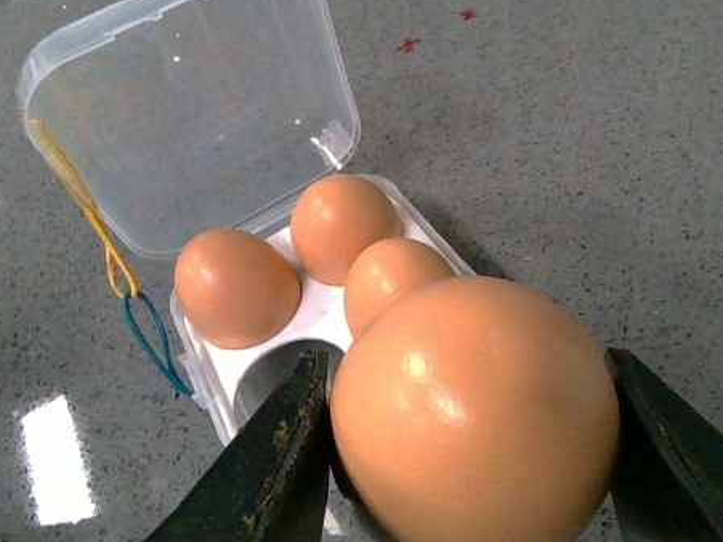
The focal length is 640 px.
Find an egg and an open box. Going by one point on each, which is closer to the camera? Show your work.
Egg: pixel (472, 422), depth ≈ 7.8 cm
Open box: pixel (209, 390), depth ≈ 21.5 cm
Compare the depths: 7.8 < 21.5
Closer to the camera: egg
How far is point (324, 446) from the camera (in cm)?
8.6
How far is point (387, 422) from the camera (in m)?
0.081
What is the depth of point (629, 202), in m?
0.272
